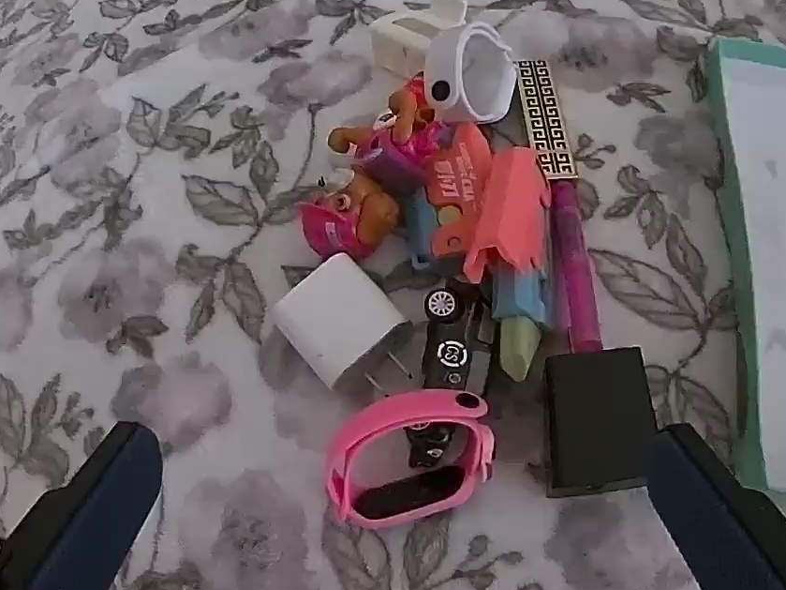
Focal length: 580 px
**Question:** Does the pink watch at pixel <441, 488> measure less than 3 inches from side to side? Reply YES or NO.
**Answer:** YES

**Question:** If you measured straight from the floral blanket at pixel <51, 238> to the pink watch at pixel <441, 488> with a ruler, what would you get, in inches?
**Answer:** 10.6 inches

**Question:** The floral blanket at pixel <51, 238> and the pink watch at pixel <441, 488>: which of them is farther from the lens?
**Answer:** the floral blanket

